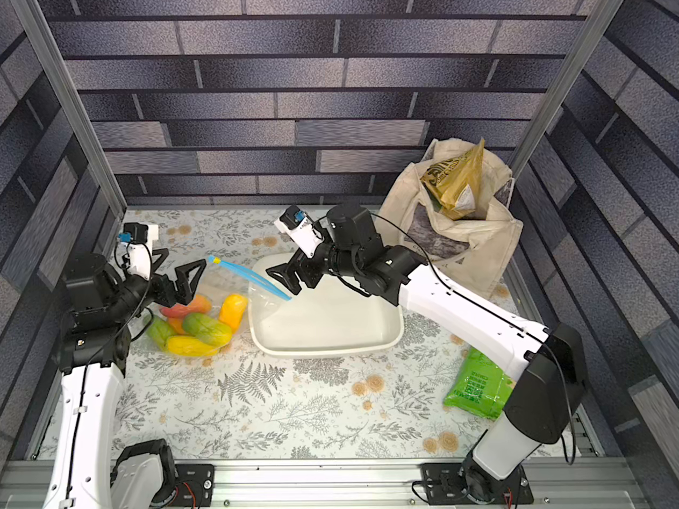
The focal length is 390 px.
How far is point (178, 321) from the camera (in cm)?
90.1
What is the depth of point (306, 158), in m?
1.15
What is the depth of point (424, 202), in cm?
90.6
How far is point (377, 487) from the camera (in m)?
0.78
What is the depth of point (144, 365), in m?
0.92
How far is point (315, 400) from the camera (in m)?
0.86
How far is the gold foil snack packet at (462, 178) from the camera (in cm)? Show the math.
Physical size ≈ 14.0 cm
Edges: (449, 155), (475, 201)
Apparent size = √((475 - 449)² + (201 - 155)²) = 53 px
Depth = focal length × physical size / apparent size = 390 × 14.0 / 53 = 103.0 cm
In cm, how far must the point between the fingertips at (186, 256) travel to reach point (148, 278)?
10.4
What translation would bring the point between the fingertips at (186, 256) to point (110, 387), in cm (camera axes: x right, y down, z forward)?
-3.3, 15.7, -24.3
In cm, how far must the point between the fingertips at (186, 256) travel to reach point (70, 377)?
29.6
